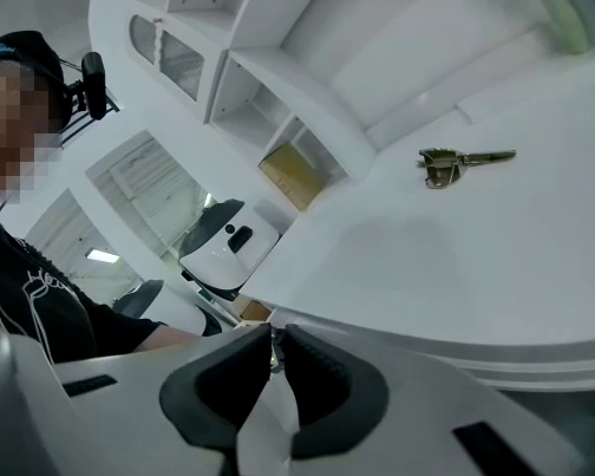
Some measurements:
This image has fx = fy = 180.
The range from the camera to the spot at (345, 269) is 27 centimetres.
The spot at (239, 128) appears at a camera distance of 61 centimetres.
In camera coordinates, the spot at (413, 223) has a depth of 22 centimetres.
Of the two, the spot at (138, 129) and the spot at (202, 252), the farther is the spot at (138, 129).
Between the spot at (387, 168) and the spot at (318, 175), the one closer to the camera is the spot at (387, 168).
